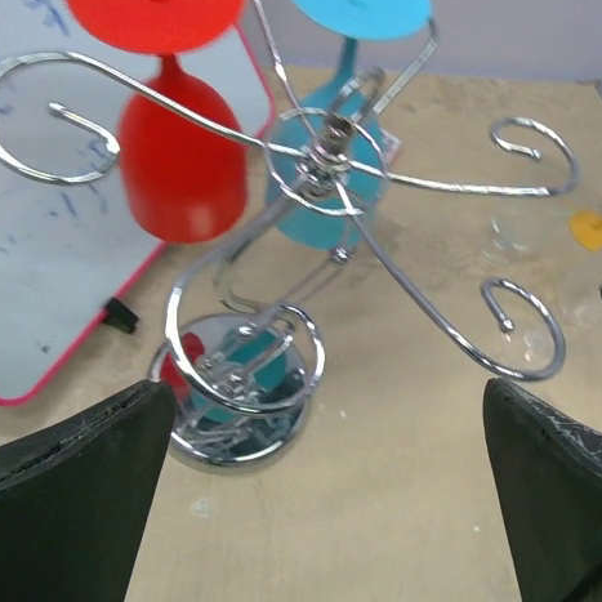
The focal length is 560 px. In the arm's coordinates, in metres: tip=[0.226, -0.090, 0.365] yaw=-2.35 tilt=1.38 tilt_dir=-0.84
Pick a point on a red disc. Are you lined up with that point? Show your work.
Red disc: at (151, 18)
Spot straight below the gripper: (203, 549)
Gap right in the image ≈ -0.075 m
Gap up in the image ≈ 0.158 m
Image right, in the arm's axes = (cos(yaw), sin(yaw)) = (cos(-2.35), sin(-2.35)) = (-0.703, -0.711)
Image up, in the arm's axes = (-sin(yaw), cos(yaw)) = (0.711, -0.703)
Move = gap right × image right + gap up × image up = -0.075 × (-0.703, -0.711) + 0.158 × (0.711, -0.703) = (0.165, -0.058) m
Target = tip + move = (0.226, -0.090) + (0.165, -0.058) = (0.391, -0.148) m
Distance to move = √(0.165² + (-0.058)²) = 0.175 m
Lined up (within 0.02 m)? 0.175 ≥ 0.02, so no
